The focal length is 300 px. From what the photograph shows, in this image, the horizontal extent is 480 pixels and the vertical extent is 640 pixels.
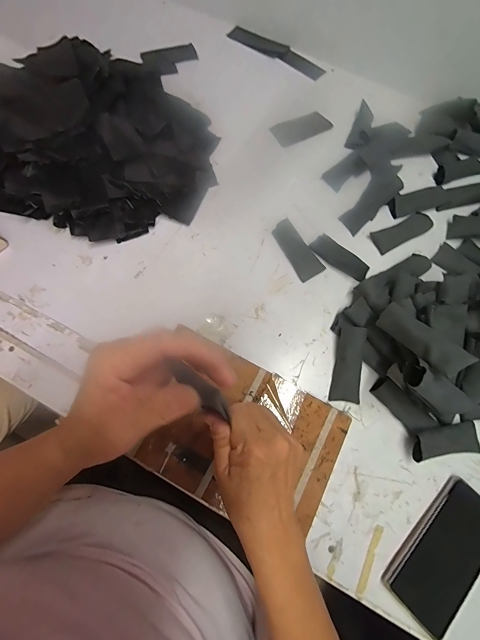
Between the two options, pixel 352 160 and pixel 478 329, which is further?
pixel 352 160

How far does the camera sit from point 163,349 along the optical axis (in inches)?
7.23

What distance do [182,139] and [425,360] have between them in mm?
510

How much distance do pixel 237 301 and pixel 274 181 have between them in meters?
0.253

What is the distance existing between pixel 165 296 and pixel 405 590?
18.66 inches

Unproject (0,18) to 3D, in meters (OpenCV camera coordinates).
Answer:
(-0.905, -1.138, 1.149)

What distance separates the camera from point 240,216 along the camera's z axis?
0.523 meters

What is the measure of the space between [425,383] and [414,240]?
30.3cm

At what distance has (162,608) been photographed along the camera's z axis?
275mm

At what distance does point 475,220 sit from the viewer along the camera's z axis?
0.514 m

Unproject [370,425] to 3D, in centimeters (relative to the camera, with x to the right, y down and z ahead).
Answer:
(17.9, 14.5, 41.7)

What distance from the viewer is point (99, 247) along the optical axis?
0.491 m

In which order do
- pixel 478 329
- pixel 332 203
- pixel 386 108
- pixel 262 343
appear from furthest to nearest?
pixel 386 108 → pixel 332 203 → pixel 262 343 → pixel 478 329

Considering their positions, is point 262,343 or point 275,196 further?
point 275,196

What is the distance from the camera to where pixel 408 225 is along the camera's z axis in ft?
1.707

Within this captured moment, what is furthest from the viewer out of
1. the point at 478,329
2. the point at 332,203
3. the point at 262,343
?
the point at 332,203

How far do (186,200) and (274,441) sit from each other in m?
0.427

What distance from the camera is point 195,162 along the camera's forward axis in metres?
0.537

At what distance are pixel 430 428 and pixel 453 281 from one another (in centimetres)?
19.2

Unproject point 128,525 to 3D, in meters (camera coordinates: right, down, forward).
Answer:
(-0.126, 0.233, 0.343)

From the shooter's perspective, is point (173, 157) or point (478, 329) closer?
point (478, 329)

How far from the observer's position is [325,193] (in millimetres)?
554

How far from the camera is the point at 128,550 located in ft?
1.065
